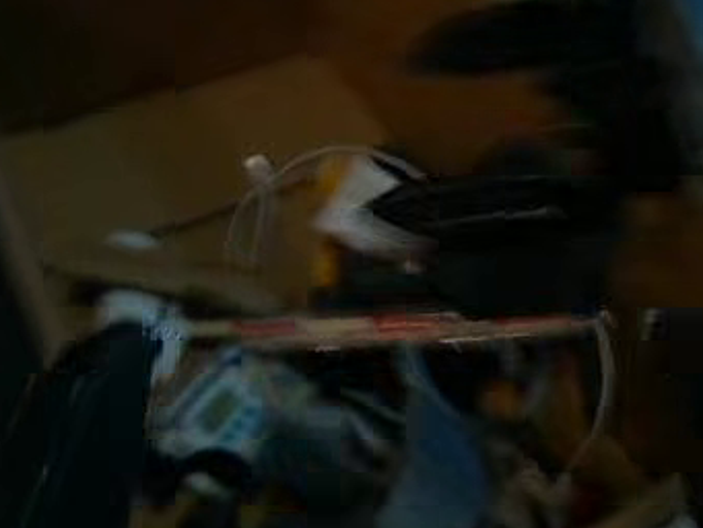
depth of the point at (351,85)
=> Its depth is about 27.6 inches.
depth of the point at (355,203)
=> Its depth is about 21.6 inches.
depth of the point at (316,229)
=> Its depth is about 23.8 inches.
